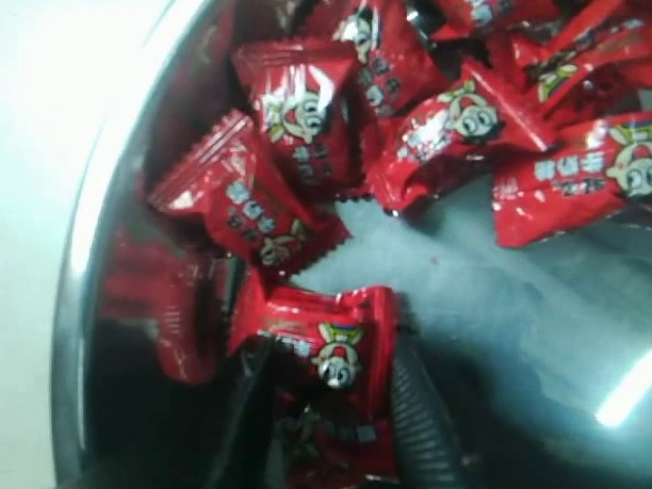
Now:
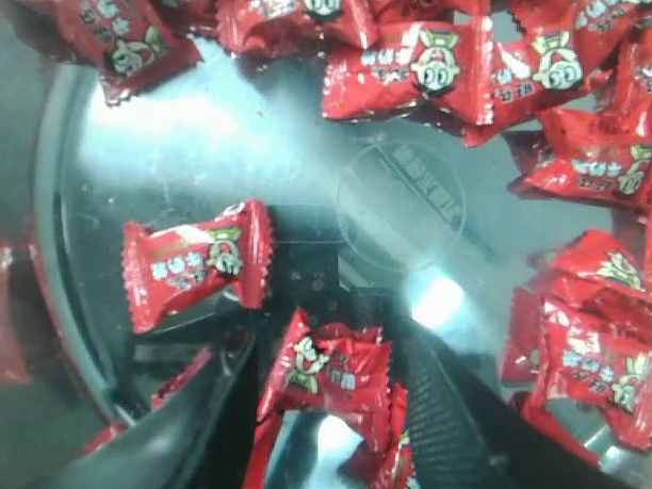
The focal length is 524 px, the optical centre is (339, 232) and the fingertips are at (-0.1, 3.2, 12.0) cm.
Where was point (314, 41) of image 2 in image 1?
[475, 166]
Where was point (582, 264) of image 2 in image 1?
out of view
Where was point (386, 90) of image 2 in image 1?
[577, 204]
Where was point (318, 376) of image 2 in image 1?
out of view
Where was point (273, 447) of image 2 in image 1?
out of view
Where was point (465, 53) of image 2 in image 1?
out of view
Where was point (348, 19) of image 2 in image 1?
[512, 128]
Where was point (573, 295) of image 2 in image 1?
out of view
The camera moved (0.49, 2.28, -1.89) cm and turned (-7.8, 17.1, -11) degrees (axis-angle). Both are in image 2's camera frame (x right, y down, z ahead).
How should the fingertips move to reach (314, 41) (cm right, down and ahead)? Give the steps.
Match in image 1: (475, 166)
Lens distortion: small
Without the rotation = (475, 166) rotated by (7.8, -17.1, 11) degrees = (334, 108)
Parallax in y = 108 - 41 = 67 px
Pixels from centre = 108 - 232 = -124 px
Depth = (focal length · move down - pixels from centre · move ahead) / parallax = (524 · 2.28 - (-124) · (-1.89)) / 67 = (1194.72 - 234.36) / 67 = 960.36 / 67 = 14.3 cm
Right of the camera = (x - centre x) · depth / focal length = (314 - 339) · 14.3 / 524 = -0.7 cm
Down from the camera = (y - centre y) · depth / focal length = (41 - 232) · 14.3 / 524 = -5.2 cm
From the fingertips = (right, down, depth) - fingertips = (-0.7, -5.2, 14.3) - (-0.1, 3.2, 12.0) = (-0.6, -8.4, 2.3) cm
Between the fingers? no
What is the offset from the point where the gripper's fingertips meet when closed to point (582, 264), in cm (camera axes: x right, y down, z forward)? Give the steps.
Match in image 1: out of view, so can't triangulate
Depth ≈ 14.2 cm
Right of the camera = (x - centre x) · depth / focal length = (582 - 339) · 14.2 / 524 = 6.6 cm
Down from the camera = (y - centre y) · depth / focal length = (264 - 232) · 14.2 / 524 = 0.9 cm
From the fingertips = (right, down, depth) - fingertips = (6.6, 0.9, 14.2) - (-0.1, 3.2, 12.0) = (6.7, -2.3, 2.2) cm
Between the fingers? no
